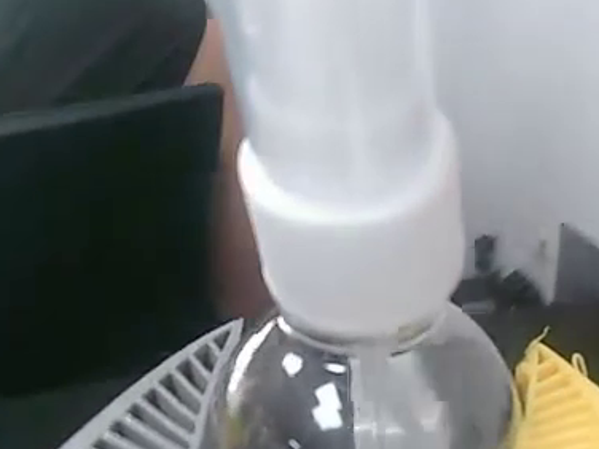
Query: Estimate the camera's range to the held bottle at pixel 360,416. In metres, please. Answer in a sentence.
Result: Seen from the camera, the held bottle at pixel 360,416 lies at a depth of 0.102 m.
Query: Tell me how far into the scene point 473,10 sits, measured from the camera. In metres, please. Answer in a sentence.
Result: Relative to the camera, point 473,10 sits at a depth of 1.771 m.
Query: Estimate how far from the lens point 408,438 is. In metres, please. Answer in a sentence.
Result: From the viewpoint of this photo, point 408,438 is 0.101 m away.
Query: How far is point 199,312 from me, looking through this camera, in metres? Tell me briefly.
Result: Point 199,312 sits 0.578 m from the camera.
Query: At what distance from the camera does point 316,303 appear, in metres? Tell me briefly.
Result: The camera is separated from point 316,303 by 0.096 m.
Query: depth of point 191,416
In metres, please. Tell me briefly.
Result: The distance from the camera to point 191,416 is 0.109 m.
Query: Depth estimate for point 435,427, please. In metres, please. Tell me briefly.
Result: In camera coordinates, point 435,427 has a depth of 0.101 m.
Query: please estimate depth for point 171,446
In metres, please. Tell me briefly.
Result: The z-distance from the camera to point 171,446 is 0.103 m.
